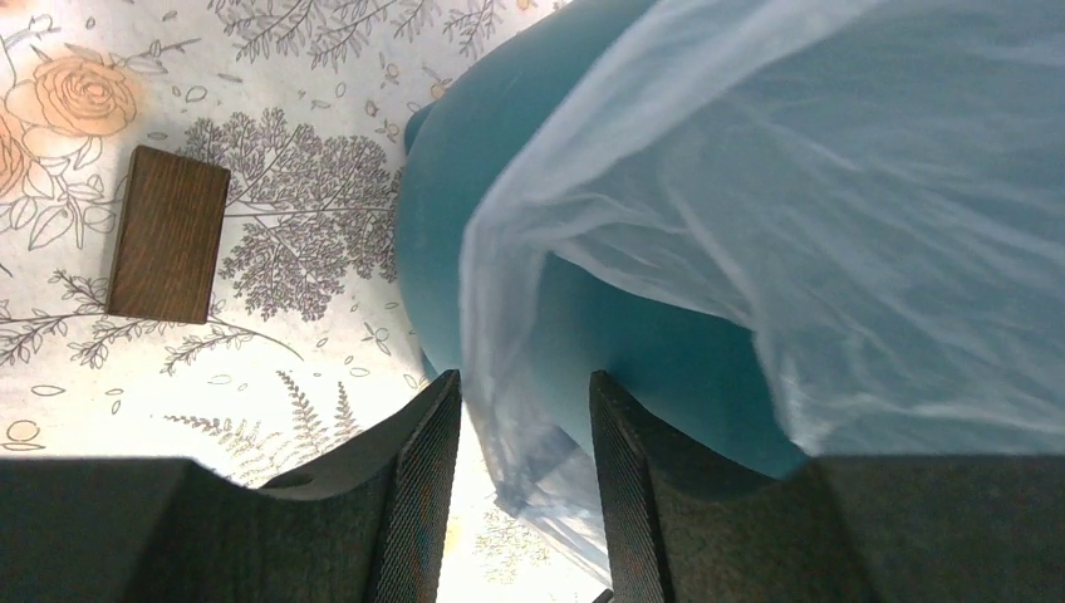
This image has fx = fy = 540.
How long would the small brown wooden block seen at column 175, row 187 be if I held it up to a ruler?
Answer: My estimate is 59 mm.
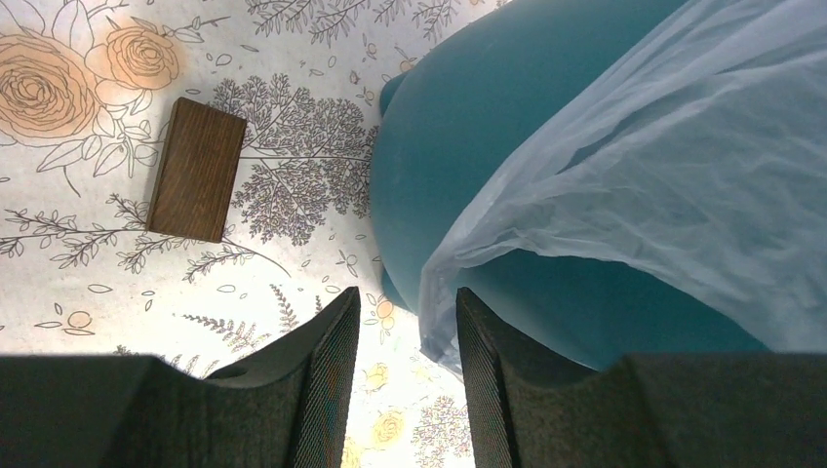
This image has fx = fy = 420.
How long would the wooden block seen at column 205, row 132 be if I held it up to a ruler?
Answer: My estimate is 58 mm.
